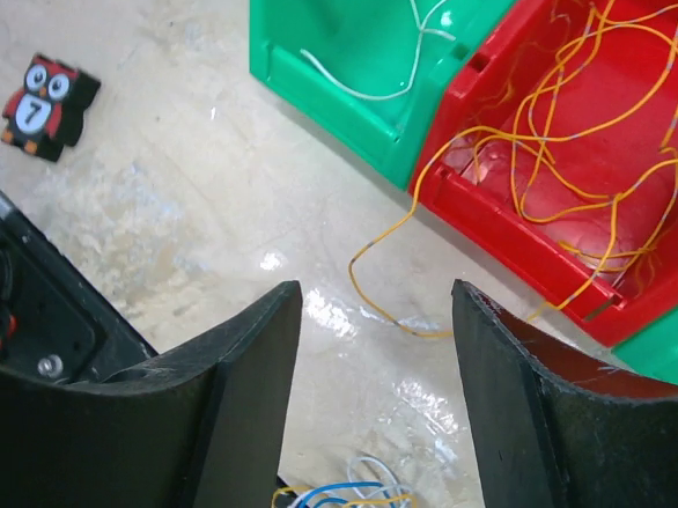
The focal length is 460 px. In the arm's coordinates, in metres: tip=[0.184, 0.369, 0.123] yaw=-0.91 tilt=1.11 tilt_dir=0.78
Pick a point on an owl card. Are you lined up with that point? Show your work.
Owl card: pixel (44, 111)
Spot straight below the gripper: (425, 311)
Gap right in the picture ≈ -0.259 m
Gap up in the picture ≈ 0.141 m
Picture right, in the arm's axes = (cos(yaw), sin(yaw)) = (cos(-0.91), sin(-0.91)) = (0.614, -0.790)
Picture up, in the arm's axes = (-sin(yaw), cos(yaw)) = (0.790, 0.614)
Move = gap right · picture right + gap up · picture up = -0.259 · (0.614, -0.790) + 0.141 · (0.790, 0.614) = (-0.048, 0.291) m
Goal = tip + move = (0.184, 0.369) + (-0.048, 0.291) = (0.136, 0.660) m
Length of the move = √((-0.048)² + 0.291²) = 0.295 m
Lined up (within 0.02 m)? 0.295 ≥ 0.02, so no
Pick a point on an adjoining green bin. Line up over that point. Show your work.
Adjoining green bin: pixel (336, 5)
Spot straight below the gripper: (425, 311)
Gap right in the picture ≈ -0.044 m
Gap up in the picture ≈ 0.178 m
Picture right, in the arm's axes = (cos(yaw), sin(yaw)) = (cos(-0.91), sin(-0.91)) = (0.614, -0.790)
Picture up, in the arm's axes = (-sin(yaw), cos(yaw)) = (0.790, 0.614)
Move = gap right · picture right + gap up · picture up = -0.044 · (0.614, -0.790) + 0.178 · (0.790, 0.614) = (0.114, 0.144) m
Goal = tip + move = (0.184, 0.369) + (0.114, 0.144) = (0.298, 0.513) m
Length of the move = √(0.114² + 0.144²) = 0.184 m
Lined up before the move (within 0.02 m)? 0.184 ≥ 0.02, so no
